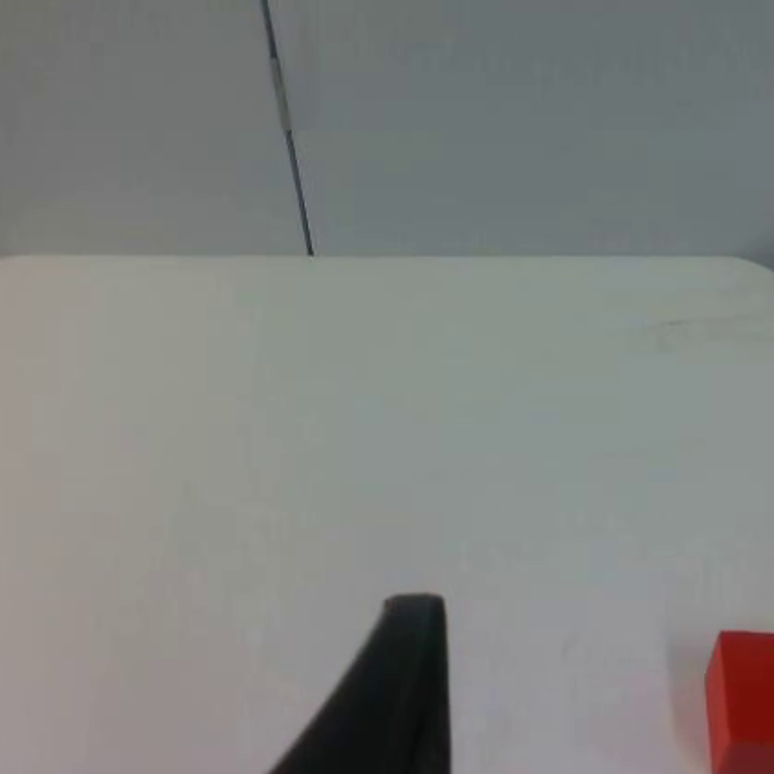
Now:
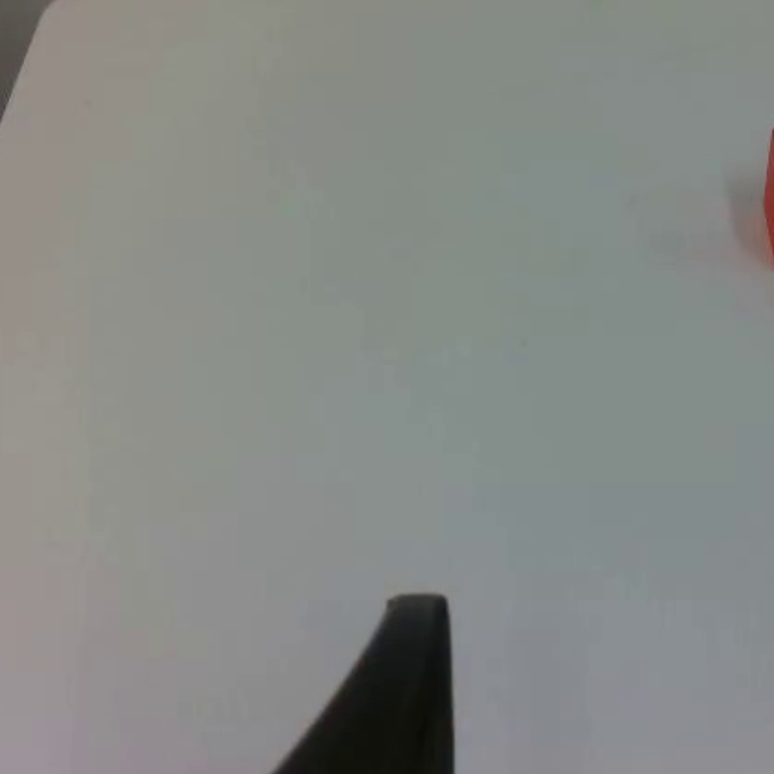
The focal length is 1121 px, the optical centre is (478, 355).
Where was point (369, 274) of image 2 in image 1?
[268, 720]
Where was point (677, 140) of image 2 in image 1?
[618, 569]
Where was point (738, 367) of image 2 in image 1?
out of view
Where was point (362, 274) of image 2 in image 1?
[260, 719]
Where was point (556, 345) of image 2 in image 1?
out of view
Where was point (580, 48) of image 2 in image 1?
[525, 424]
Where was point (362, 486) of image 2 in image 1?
out of view
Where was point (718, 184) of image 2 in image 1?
[657, 639]
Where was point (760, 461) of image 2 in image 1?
out of view
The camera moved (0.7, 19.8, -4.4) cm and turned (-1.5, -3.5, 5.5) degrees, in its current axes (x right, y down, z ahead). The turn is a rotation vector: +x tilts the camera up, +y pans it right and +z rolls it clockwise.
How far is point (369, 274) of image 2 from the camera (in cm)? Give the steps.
Same point in image 1: (268, 720)
Lens distortion: small
Corrected for the turn = (268, 720) rotated by (1.5, 3.5, -5.5) degrees = (373, 700)
Shift in y = 700 - 274 = 426 px
Pixels from centre = 700 - 355 = 345 px
Depth = (focal length × move down - pixels from centre × move ahead) / shift = (1121 × 19.8 - 345 × (-4.4)) / 426 = (22195.8 - (-1518)) / 426 = 23713.8 / 426 = 55.7 cm
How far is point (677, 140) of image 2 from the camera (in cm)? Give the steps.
Same point in image 1: (618, 569)
Lens distortion: small
Corrected for the turn = (618, 569) rotated by (1.5, 3.5, -5.5) degrees = (706, 523)
Shift in y = 523 - 140 = 383 px
Pixels from centre = 523 - 355 = 168 px
Depth = (focal length × move down - pixels from centre × move ahead) / shift = (1121 × 19.8 - 168 × (-4.4)) / 383 = (22195.8 - (-739.2)) / 383 = 22935 / 383 = 59.9 cm
